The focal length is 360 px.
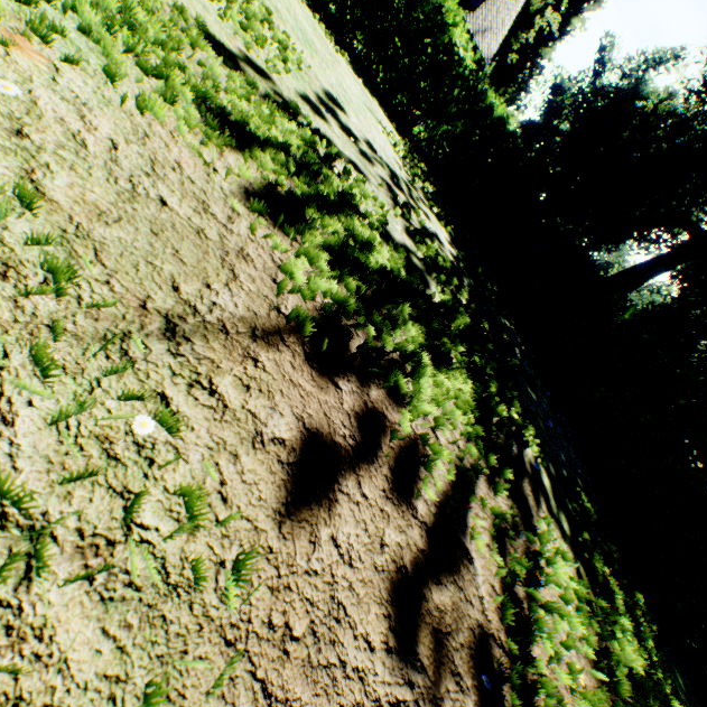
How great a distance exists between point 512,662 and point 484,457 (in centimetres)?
130

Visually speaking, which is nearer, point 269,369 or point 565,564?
point 269,369

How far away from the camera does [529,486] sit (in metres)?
3.31

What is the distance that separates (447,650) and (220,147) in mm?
2812

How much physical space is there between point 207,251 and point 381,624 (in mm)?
1684

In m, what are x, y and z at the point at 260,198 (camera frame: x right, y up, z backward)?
(-0.56, 0.93, -2.15)

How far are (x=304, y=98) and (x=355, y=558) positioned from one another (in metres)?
4.39

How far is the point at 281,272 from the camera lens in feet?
6.52

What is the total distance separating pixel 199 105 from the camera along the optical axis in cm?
216

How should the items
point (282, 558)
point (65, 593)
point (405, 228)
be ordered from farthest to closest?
point (405, 228) > point (282, 558) > point (65, 593)

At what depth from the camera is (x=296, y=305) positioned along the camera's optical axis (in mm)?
1950

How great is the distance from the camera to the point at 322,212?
2612 mm

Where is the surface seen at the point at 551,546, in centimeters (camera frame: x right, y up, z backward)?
(167, -162, -303)

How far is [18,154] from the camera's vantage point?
113cm

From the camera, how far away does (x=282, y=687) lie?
0.97 meters

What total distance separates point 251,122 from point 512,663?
3600 mm

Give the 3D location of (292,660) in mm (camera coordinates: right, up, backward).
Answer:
(-173, -879, -1032)

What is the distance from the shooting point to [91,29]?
167cm

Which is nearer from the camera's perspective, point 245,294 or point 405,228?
point 245,294

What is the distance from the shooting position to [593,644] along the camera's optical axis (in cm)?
255

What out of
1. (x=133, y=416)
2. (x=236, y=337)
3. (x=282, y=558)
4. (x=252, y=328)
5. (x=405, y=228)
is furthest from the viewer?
(x=405, y=228)

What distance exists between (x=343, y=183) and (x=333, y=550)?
3.04 metres

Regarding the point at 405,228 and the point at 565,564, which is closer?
the point at 565,564
